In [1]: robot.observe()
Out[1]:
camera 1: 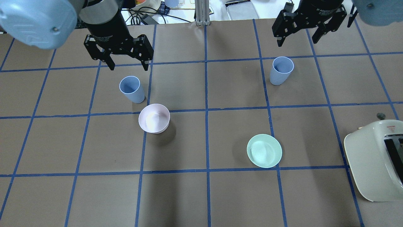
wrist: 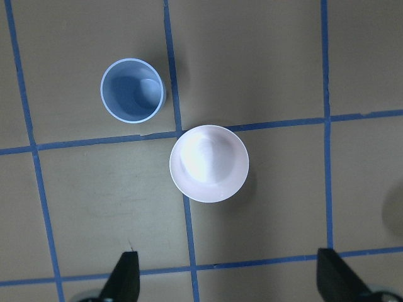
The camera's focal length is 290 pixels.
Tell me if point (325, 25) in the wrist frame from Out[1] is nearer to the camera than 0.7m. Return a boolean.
true

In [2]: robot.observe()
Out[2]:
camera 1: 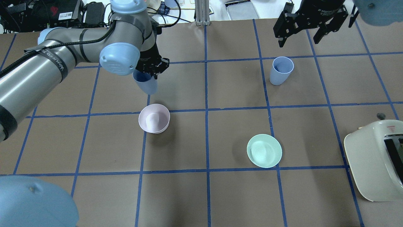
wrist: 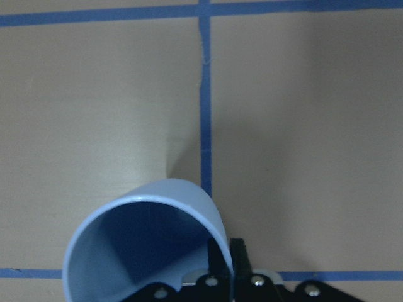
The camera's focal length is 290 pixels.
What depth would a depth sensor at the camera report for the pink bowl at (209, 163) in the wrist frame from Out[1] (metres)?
~0.486m

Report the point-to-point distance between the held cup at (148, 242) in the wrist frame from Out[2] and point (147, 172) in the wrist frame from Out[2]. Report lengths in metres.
~0.063m

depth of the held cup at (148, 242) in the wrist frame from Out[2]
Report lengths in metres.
~0.246m

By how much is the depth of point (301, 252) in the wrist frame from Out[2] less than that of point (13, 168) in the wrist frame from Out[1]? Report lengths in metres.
0.212m

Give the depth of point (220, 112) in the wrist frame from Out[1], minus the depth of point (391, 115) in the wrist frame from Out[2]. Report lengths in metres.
0.227m

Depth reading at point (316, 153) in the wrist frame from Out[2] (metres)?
~0.261m

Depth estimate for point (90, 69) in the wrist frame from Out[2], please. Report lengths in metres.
~0.257m

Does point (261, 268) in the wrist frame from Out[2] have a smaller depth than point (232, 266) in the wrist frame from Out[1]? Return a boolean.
true

